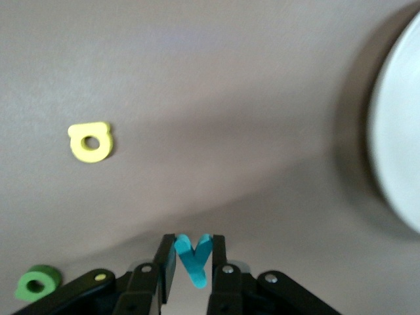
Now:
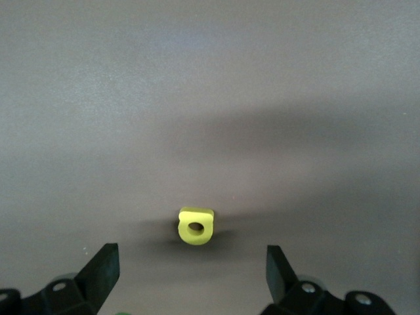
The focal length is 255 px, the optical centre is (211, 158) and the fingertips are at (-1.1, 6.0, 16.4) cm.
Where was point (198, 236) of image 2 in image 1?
[92, 152]
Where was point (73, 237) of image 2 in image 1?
out of view
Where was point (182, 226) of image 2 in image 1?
[74, 143]
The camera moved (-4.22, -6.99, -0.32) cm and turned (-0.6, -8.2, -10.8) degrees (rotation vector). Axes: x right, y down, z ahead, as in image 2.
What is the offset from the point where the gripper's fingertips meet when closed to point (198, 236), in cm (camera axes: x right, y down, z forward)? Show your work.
Match in image 1: (92, 152)
Lens distortion: small
Without the rotation = (92, 152) rotated by (0.6, 8.2, 10.8) degrees = (137, 132)
Parallax in y = 132 - 236 = -104 px
Pixels from centre = 132 - 158 = -26 px
Depth = (focal length * move down - pixels from centre * move ahead) / parallax = (255 * (-6.99) - (-26) * (-0.32)) / (-104) = (-1782.45 - 8.32) / (-104) = -1790.77 / (-104) = 17.2 cm
Right of the camera = (x - centre x) * depth / focal length = (198 - 211) * 17.2 / 255 = -0.9 cm
Down from the camera = (y - centre y) * depth / focal length = (236 - 158) * 17.2 / 255 = 5.3 cm
From the fingertips = (right, down, depth) - fingertips = (-0.9, 5.3, 17.2) - (-1.1, 6.0, 16.4) = (0.2, -0.7, 0.8) cm
Would the fingertips close on that exact spot? maybe
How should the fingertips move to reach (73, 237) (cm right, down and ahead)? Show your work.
Match in image 1: out of view, so can't triangulate
Depth by eye ≈ 19.1 cm
Right of the camera = (x - centre x) * depth / focal length = (73 - 211) * 19.1 / 255 = -10.3 cm
Down from the camera = (y - centre y) * depth / focal length = (237 - 158) * 19.1 / 255 = 5.9 cm
From the fingertips = (right, down, depth) - fingertips = (-10.3, 5.9, 19.1) - (-1.1, 6.0, 16.4) = (-9.2, -0.1, 2.7) cm
Would the fingertips close on that exact spot? no
